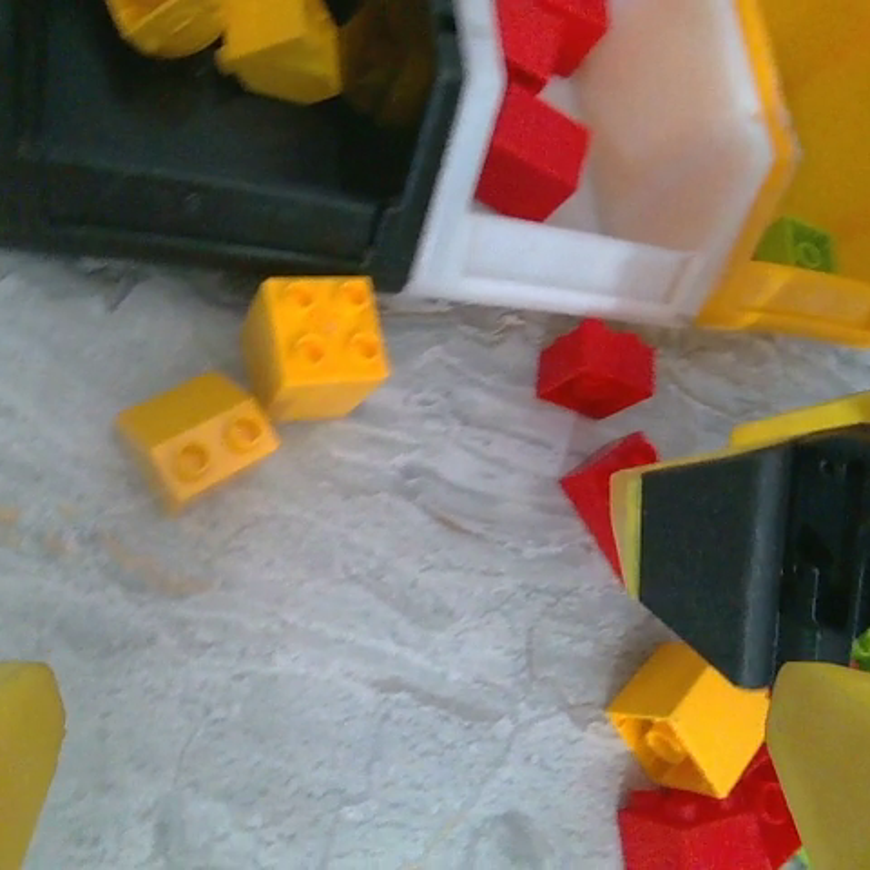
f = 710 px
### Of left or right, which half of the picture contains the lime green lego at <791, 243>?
right

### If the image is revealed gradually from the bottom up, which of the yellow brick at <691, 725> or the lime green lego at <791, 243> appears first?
the yellow brick

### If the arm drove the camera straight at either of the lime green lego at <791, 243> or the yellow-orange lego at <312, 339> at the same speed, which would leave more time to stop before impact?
the lime green lego

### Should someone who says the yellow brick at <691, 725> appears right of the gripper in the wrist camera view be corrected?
no

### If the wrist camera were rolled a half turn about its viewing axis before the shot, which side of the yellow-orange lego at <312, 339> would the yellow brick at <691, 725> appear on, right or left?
left

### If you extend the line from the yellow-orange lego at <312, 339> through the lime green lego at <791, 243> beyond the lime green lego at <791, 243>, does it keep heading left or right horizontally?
right

